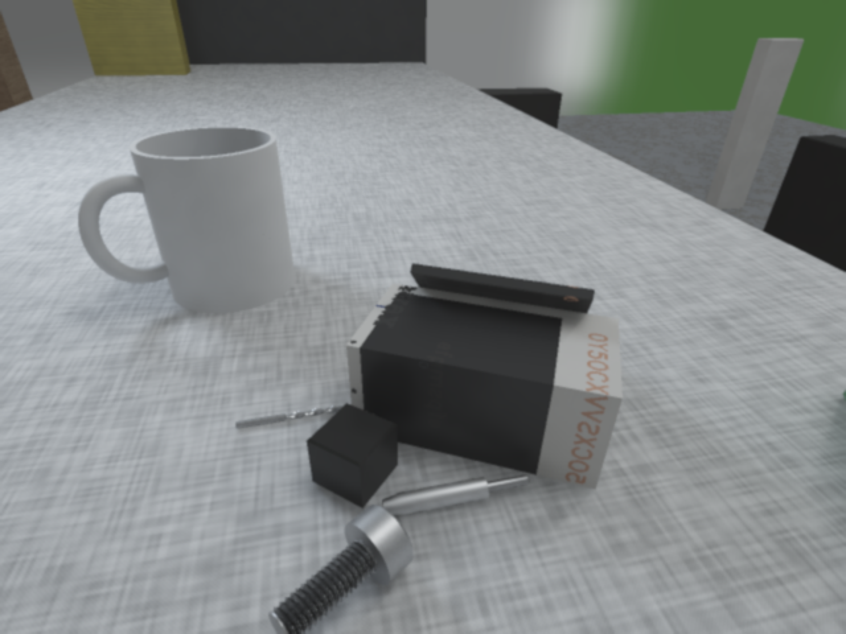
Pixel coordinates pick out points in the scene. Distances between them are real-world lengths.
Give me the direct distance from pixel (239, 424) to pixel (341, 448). 2.6 inches
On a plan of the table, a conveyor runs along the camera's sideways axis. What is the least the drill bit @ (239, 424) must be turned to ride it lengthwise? 15°
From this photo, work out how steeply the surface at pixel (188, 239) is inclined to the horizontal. 90°
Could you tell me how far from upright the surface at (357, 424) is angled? 90°
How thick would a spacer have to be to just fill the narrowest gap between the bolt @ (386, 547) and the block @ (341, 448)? 0.4 inches
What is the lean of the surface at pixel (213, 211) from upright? 0°
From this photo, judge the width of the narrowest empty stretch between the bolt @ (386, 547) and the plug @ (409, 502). 0.3 inches
